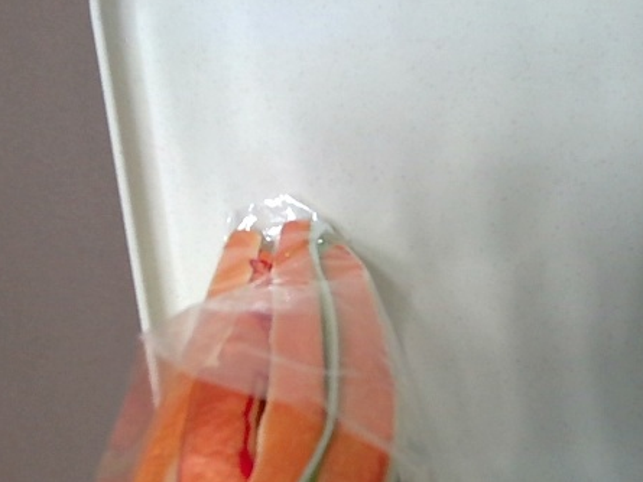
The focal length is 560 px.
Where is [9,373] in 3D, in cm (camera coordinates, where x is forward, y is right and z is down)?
(21.7, -12.2, 5.2)

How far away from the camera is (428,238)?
0.186 m

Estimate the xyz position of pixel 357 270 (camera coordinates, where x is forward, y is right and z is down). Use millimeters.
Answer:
(168, 11, 9)

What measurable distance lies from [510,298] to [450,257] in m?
0.024

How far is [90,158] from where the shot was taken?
0.203 metres

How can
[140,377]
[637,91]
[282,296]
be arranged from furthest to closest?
[140,377] > [637,91] > [282,296]

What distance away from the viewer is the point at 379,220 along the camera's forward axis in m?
0.188

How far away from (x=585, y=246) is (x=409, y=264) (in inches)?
2.27

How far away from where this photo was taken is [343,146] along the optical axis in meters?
0.187

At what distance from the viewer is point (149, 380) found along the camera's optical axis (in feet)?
0.653

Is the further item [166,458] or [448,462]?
[448,462]

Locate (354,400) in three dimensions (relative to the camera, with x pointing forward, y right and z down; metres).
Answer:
(0.108, 0.007, 0.032)

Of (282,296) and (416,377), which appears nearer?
(282,296)

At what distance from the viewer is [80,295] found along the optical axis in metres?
0.210

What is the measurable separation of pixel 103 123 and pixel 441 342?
14.2 centimetres

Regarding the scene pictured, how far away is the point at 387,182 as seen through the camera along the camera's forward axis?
0.186 metres

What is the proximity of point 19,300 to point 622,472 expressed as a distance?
22.8 cm

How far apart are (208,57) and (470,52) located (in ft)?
0.282

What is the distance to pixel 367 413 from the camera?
4.17 inches

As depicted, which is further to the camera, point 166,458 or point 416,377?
point 416,377

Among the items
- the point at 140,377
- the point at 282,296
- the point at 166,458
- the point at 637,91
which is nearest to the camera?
the point at 166,458

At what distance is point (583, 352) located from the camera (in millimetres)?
182

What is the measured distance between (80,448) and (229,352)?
13.4cm
